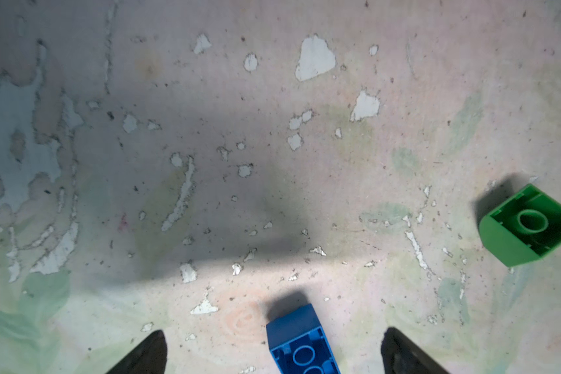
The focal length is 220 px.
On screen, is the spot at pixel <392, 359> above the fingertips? no
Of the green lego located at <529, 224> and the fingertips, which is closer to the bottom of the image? the fingertips
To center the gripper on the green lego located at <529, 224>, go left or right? right
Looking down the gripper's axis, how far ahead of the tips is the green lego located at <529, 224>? approximately 5.3 cm
